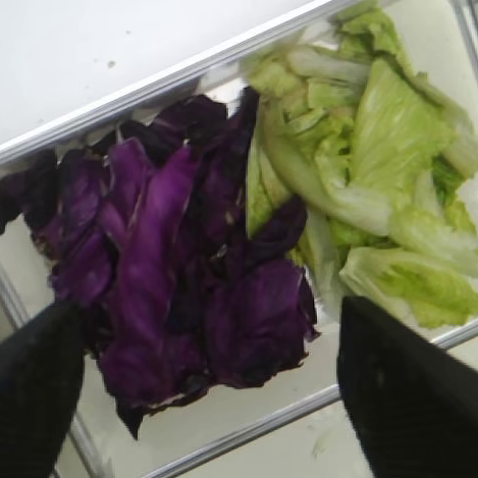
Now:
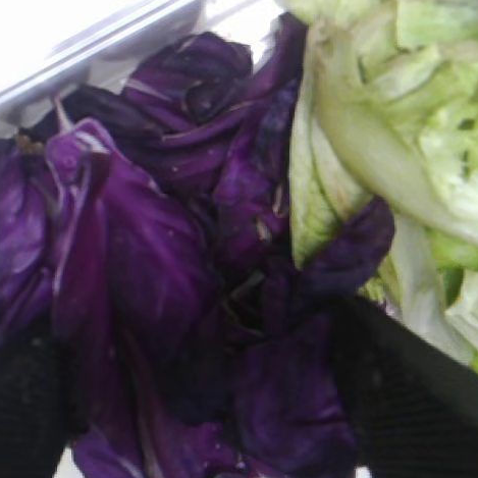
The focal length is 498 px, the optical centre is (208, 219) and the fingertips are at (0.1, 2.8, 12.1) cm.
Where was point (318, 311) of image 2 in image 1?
[260, 264]
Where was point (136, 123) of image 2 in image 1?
[157, 144]
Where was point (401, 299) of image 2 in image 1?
[314, 267]
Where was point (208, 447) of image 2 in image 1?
[185, 354]
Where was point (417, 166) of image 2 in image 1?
[314, 173]
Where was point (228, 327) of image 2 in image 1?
[204, 274]
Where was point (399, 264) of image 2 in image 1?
[311, 242]
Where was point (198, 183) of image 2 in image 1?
[191, 182]
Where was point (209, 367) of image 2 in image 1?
[190, 297]
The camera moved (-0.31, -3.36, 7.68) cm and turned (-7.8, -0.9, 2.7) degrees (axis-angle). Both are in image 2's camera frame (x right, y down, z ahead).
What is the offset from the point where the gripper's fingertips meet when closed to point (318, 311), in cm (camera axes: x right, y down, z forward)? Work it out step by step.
Match in image 1: (260, 264)
Lens distortion: small
Corrected for the turn = (260, 264) rotated by (7.8, 0.9, -2.7) degrees = (268, 193)
Disparity in y = 193 - 311 = -118 px
Pixels from centre = 193 - 219 = -26 px
Depth = (focal length * move down - pixels from centre * move ahead) / disparity = (498 * (-3.36) - (-26) * 7.68) / (-118) = (-1673.28 - (-199.68)) / (-118) = -1473.6 / (-118) = 12.5 cm
Right of the camera = (x - centre x) * depth / focal length = (318 - 208) * 12.5 / 498 = 2.8 cm
Down from the camera = (y - centre y) * depth / focal length = (311 - 219) * 12.5 / 498 = 2.3 cm
Offset = (right, down, depth) - fingertips = (2.8, 2.3, 12.5) - (0.1, 2.8, 12.1) = (2.7, -0.5, 0.4) cm
Between the fingers? maybe
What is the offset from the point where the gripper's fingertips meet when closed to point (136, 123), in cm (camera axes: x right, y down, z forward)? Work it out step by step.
Match in image 1: (157, 144)
Lens distortion: small
Corrected for the turn = (157, 144) rotated by (7.8, 0.9, -2.7) degrees = (158, 75)
Disparity in y = 75 - 123 = -48 px
Pixels from centre = 75 - 219 = -144 px
Depth = (focal length * move down - pixels from centre * move ahead) / disparity = (498 * (-3.36) - (-144) * 7.68) / (-48) = (-1673.28 - (-1105.92)) / (-48) = -567.36 / (-48) = 11.8 cm
Right of the camera = (x - centre x) * depth / focal length = (136 - 208) * 11.8 / 498 = -1.7 cm
Down from the camera = (y - centre y) * depth / focal length = (123 - 219) * 11.8 / 498 = -2.3 cm
Offset = (right, down, depth) - fingertips = (-1.7, -2.3, 11.8) - (0.1, 2.8, 12.1) = (-1.8, -5.1, -0.3) cm
Between the fingers? no
